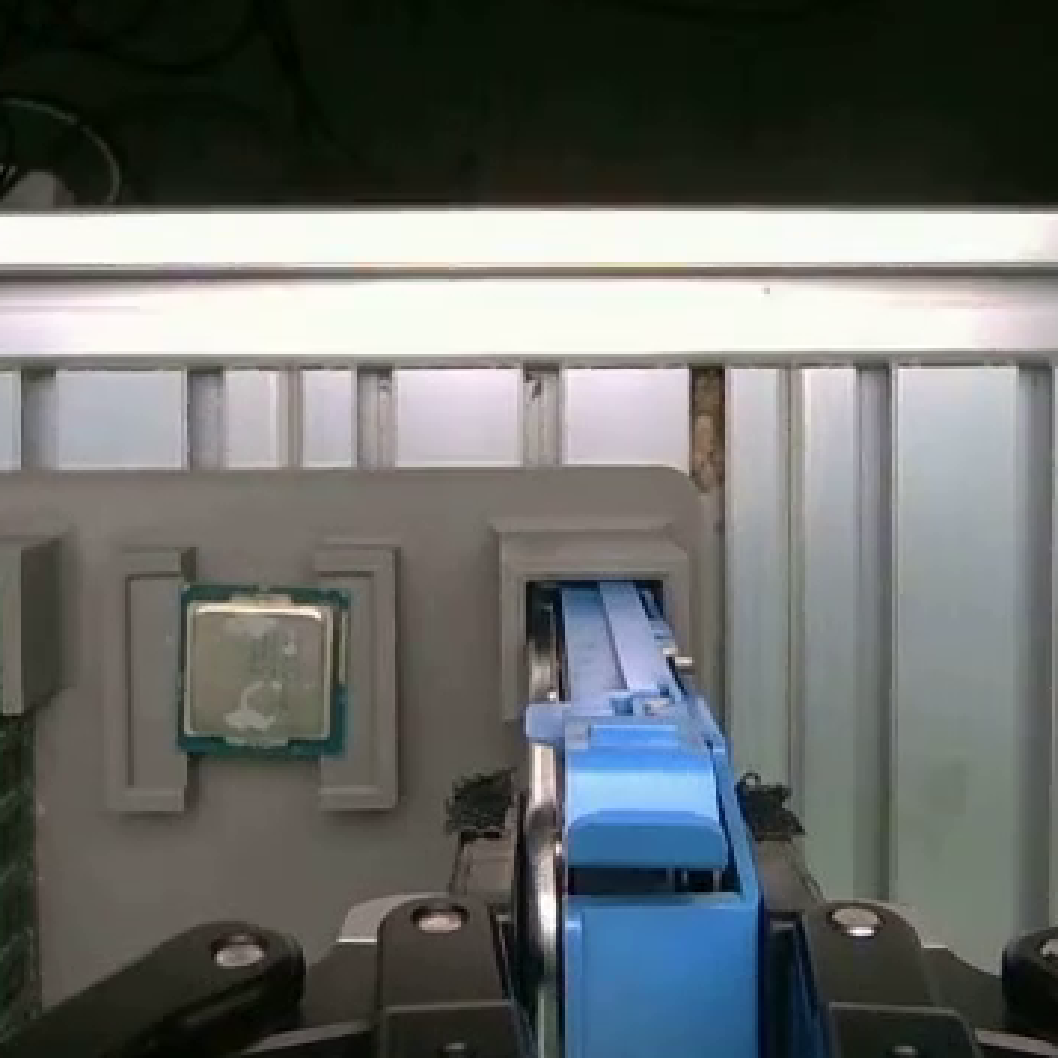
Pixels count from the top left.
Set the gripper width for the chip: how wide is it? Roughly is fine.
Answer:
approximately 36 mm
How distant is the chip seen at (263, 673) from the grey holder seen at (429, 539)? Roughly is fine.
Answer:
approximately 46 mm
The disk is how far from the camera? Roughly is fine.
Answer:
approximately 118 mm
